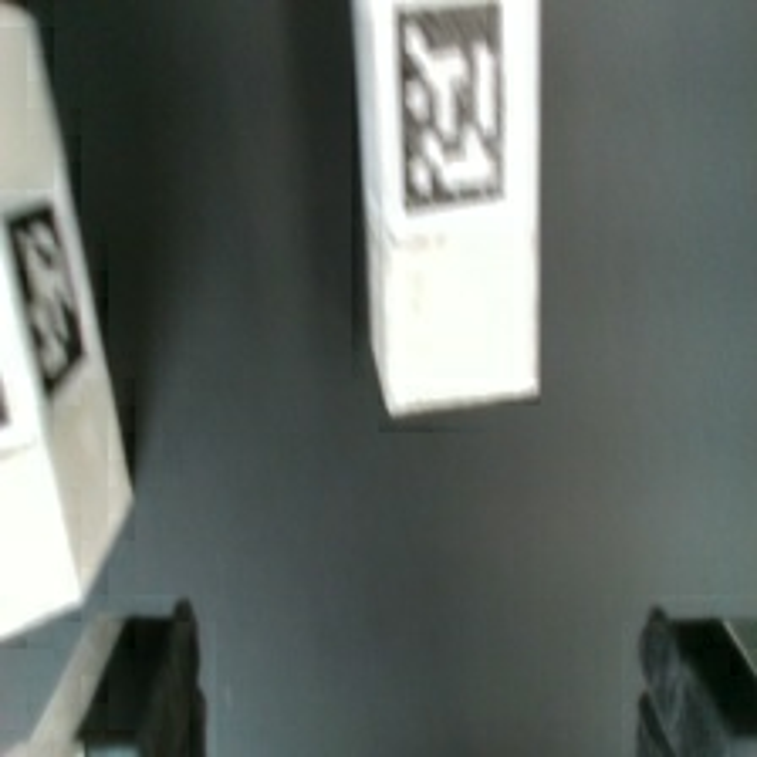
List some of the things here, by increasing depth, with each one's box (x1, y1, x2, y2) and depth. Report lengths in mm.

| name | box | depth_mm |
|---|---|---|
| white rectangular block | [355, 0, 541, 416] | 95 |
| white rectangular block | [0, 0, 132, 639] | 100 |

